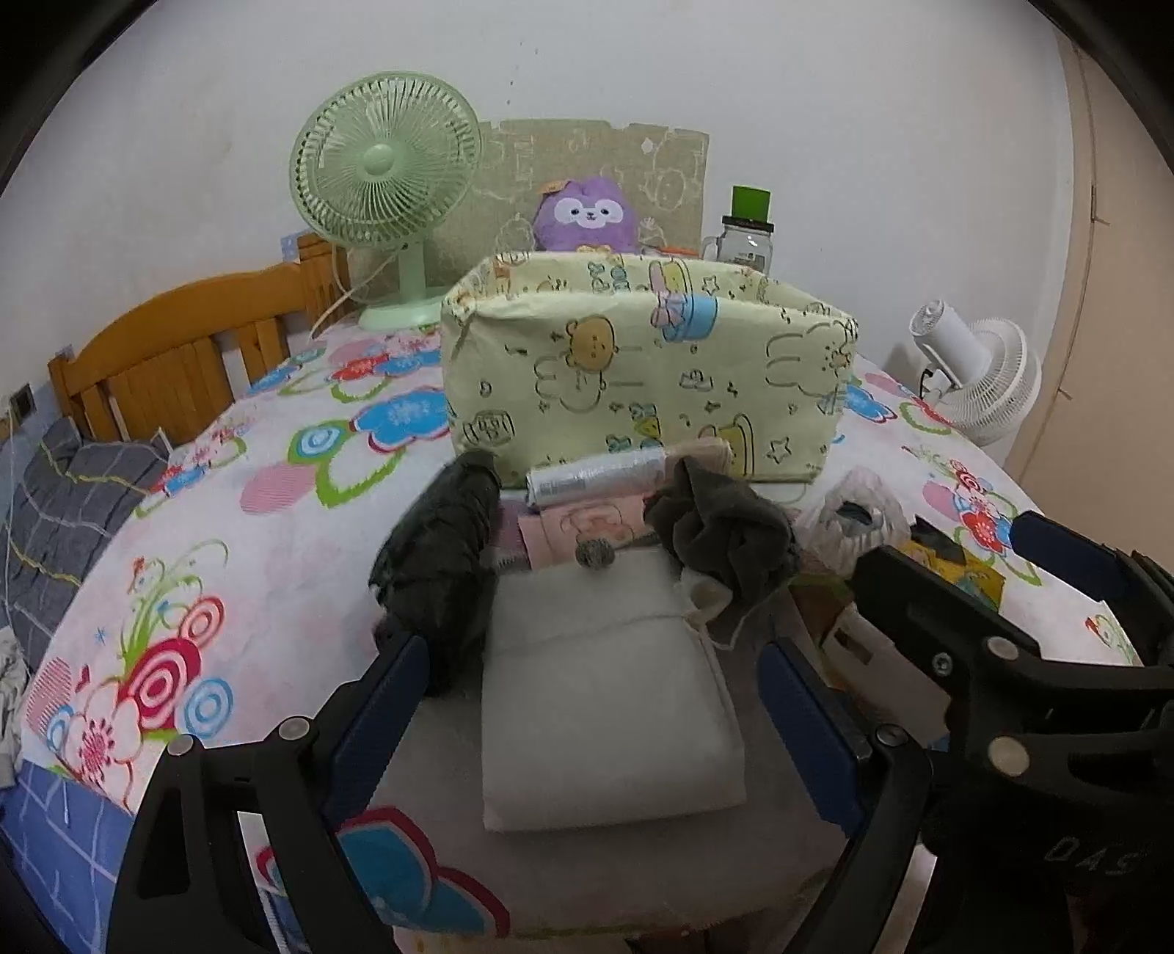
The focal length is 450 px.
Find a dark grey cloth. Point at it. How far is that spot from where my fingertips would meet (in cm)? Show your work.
Where the fingertips would meet: at (590, 630), depth ≈ 13.1 cm
Dark grey cloth: at (723, 529), depth ≈ 13.8 cm
Ahead = object depth - fingertip depth = 13.8 - 13.1 = 0.7 cm
Right of the fingertips ≈ 4.2 cm
Down from the fingertips ≈ -3.0 cm
Straight-line distance = √(ahead² + right² + down²) = √(0.7² + 4.2² + (-3.0)²) = 5.2 cm
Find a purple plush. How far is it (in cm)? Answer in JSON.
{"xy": [588, 217], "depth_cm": 49.7}
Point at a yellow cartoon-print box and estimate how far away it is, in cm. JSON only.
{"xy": [646, 375], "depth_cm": 18.8}
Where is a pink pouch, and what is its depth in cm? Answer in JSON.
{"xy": [588, 525], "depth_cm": 19.2}
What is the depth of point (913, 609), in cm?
7.5
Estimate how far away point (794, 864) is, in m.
0.092
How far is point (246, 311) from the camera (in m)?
0.537
